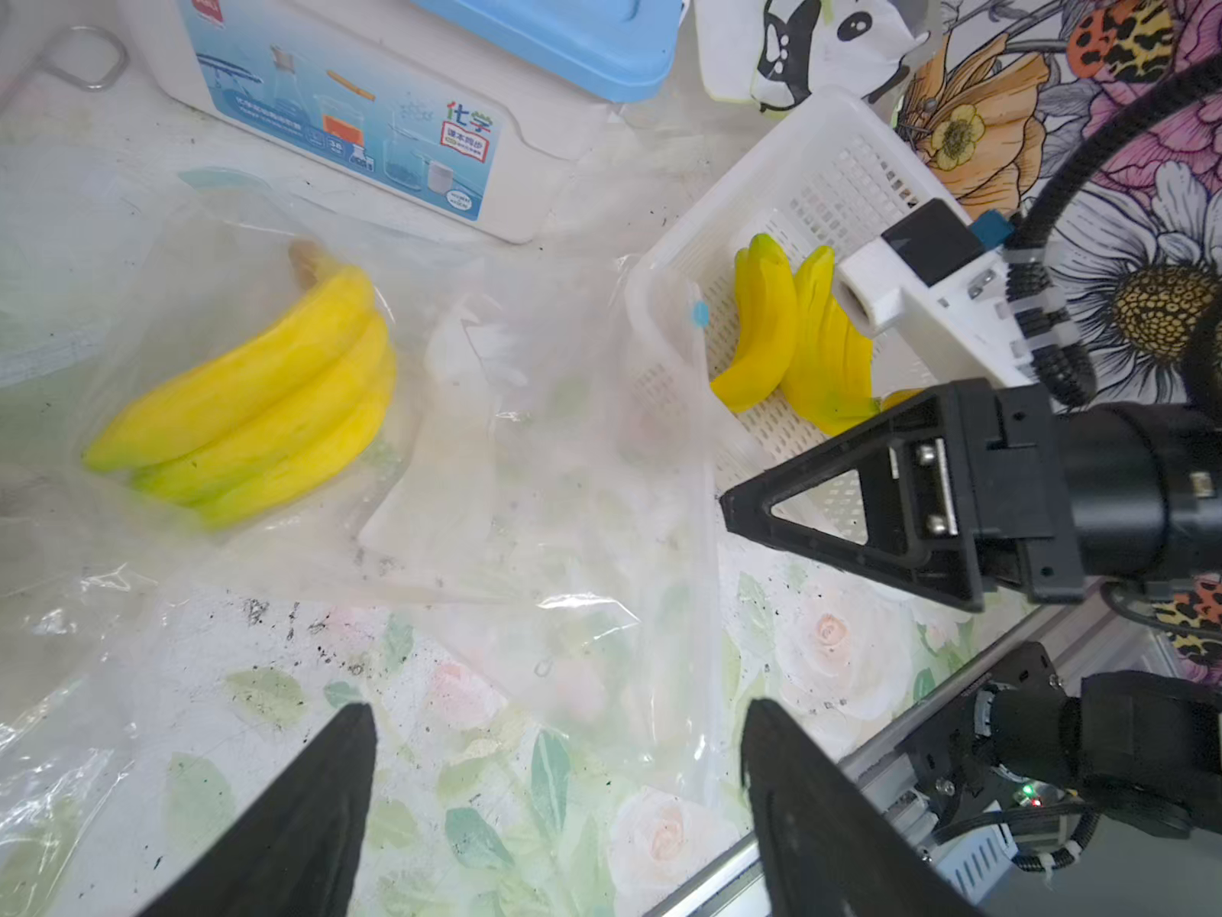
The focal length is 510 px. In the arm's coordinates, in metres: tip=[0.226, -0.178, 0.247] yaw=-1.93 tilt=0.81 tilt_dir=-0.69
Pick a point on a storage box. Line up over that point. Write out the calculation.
Storage box: pixel (545, 159)
Going straight down, the gripper lands at: (438, 645)
Error right in the image ≈ 0.040 m
Error up in the image ≈ 0.276 m
Image right, in the arm's axes = (cos(yaw), sin(yaw)) = (cos(-1.93), sin(-1.93)) = (-0.352, -0.936)
Image up, in the arm's axes = (-sin(yaw), cos(yaw)) = (0.936, -0.352)
Move = error right * image right + error up * image up = 0.040 * (-0.352, -0.936) + 0.276 * (0.936, -0.352) = (0.244, -0.135) m
Target = tip + move = (0.226, -0.178) + (0.244, -0.135) = (0.470, -0.313) m
Distance to move = sqrt(0.244^2 + (-0.135)^2) = 0.279 m
Already lined up (within 0.02 m)? 0.279 >= 0.02, so no
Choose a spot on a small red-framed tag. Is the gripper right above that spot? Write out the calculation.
Small red-framed tag: pixel (465, 146)
Going straight down, the gripper lands at: (438, 645)
Error right in the image ≈ -0.009 m (measured in the arm's xy plane; from this camera angle, the point appears right of the landing spot)
Error up in the image ≈ 0.284 m
Image right, in the arm's axes = (cos(yaw), sin(yaw)) = (cos(-1.93), sin(-1.93)) = (-0.352, -0.936)
Image up, in the arm's axes = (-sin(yaw), cos(yaw)) = (0.936, -0.352)
Move = error right * image right + error up * image up = -0.009 * (-0.352, -0.936) + 0.284 * (0.936, -0.352) = (0.269, -0.092) m
Target = tip + move = (0.226, -0.178) + (0.269, -0.092) = (0.495, -0.270) m
Distance to move = sqrt(0.269^2 + (-0.092)^2) = 0.284 m
Lined up (within 0.02 m)? 0.284 >= 0.02, so no
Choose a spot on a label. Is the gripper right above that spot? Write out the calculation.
Label: pixel (339, 119)
Going straight down, the gripper lands at: (438, 645)
Error right in the image ≈ -0.086 m
Error up in the image ≈ 0.301 m
Image right, in the arm's axes = (cos(yaw), sin(yaw)) = (cos(-1.93), sin(-1.93)) = (-0.352, -0.936)
Image up, in the arm's axes = (-sin(yaw), cos(yaw)) = (0.936, -0.352)
Move = error right * image right + error up * image up = -0.086 * (-0.352, -0.936) + 0.301 * (0.936, -0.352) = (0.312, -0.025) m
Target = tip + move = (0.226, -0.178) + (0.312, -0.025) = (0.538, -0.203) m
Distance to move = sqrt(0.312^2 + (-0.025)^2) = 0.313 m
Lined up (within 0.02 m)? 0.313 >= 0.02, so no
